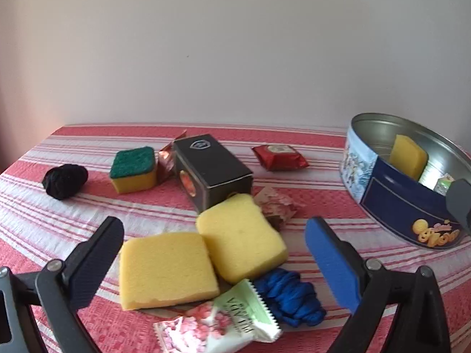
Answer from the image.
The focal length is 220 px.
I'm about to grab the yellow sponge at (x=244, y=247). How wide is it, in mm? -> 50 millimeters
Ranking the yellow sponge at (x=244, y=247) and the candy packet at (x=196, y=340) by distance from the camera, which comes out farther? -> The yellow sponge
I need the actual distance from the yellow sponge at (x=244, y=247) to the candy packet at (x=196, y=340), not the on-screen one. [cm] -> 7.4 centimeters
